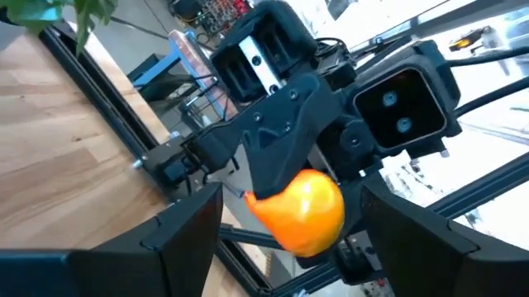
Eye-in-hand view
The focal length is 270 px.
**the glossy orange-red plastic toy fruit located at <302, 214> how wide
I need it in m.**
about 0.032 metres

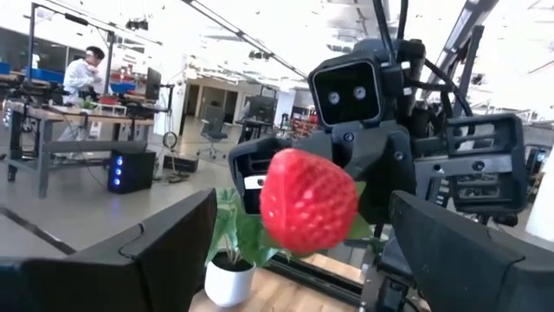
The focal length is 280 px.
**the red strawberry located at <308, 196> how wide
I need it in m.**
about 0.031 metres

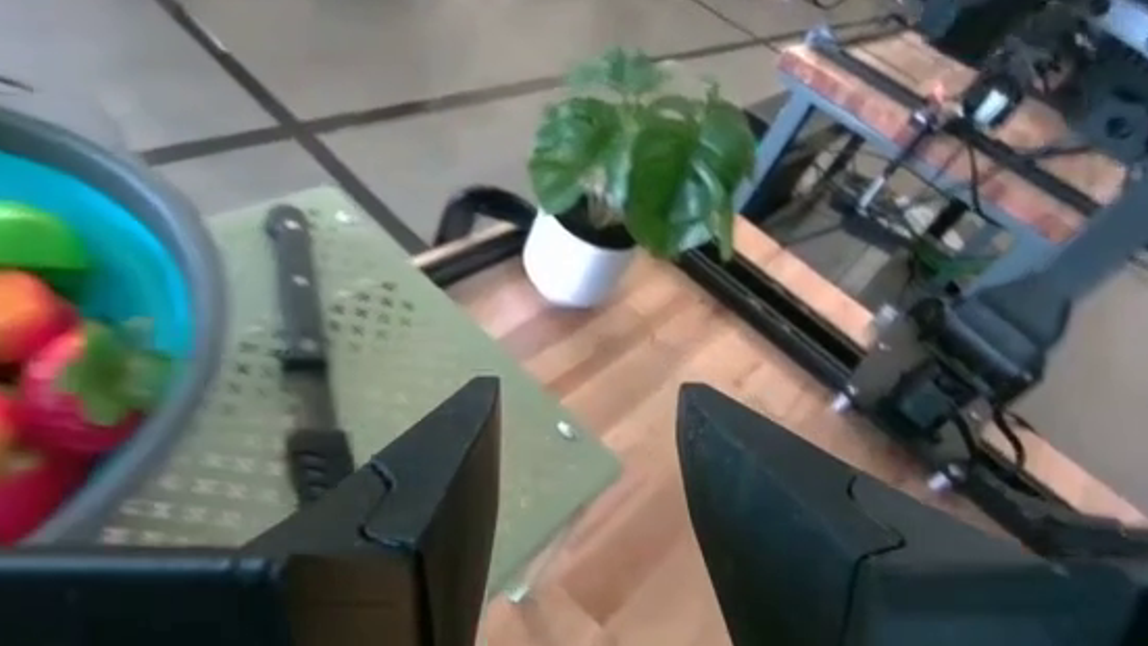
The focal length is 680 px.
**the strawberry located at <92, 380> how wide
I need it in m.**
about 0.033 metres

